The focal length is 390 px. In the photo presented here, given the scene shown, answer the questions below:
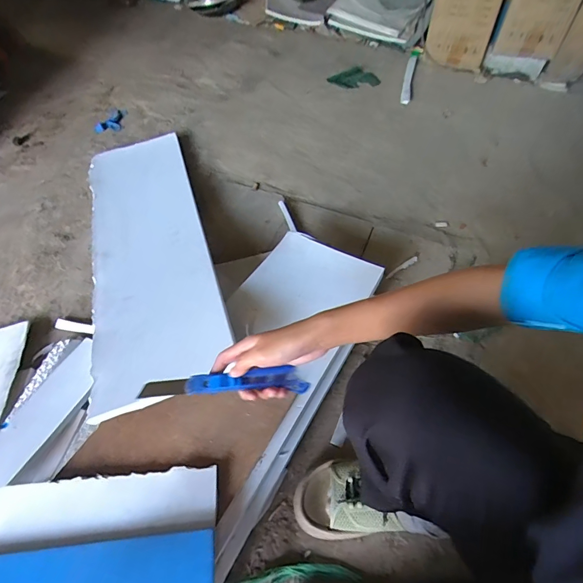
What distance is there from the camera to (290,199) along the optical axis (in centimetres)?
95.8

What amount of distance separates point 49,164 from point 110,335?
25.66 inches

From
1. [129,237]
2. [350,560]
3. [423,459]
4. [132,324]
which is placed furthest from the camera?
[129,237]

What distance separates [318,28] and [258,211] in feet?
3.330

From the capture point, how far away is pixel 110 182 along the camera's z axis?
3.161ft

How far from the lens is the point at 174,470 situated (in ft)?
1.705

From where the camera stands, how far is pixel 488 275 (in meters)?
0.381

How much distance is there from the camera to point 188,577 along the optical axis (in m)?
0.452

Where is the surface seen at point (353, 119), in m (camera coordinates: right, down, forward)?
(0.193, -0.536, 1.207)

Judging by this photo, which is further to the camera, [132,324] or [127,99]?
[127,99]

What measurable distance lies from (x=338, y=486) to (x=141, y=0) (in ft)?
6.435

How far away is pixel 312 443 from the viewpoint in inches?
25.36

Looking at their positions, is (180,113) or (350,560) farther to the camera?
(180,113)

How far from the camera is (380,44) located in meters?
1.537

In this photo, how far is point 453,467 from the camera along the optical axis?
27.2 cm

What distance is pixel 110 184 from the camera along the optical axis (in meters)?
0.962

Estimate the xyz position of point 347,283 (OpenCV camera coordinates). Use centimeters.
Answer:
(10.8, -1.5, 74.3)

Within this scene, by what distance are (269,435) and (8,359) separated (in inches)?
19.22

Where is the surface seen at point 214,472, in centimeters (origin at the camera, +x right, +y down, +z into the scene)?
(-10.4, 24.4, 52.2)

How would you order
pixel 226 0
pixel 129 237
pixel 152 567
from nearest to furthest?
pixel 152 567, pixel 129 237, pixel 226 0

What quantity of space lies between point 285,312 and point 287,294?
3.7 cm

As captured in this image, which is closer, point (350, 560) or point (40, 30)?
point (350, 560)

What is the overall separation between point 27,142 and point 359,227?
95.1cm
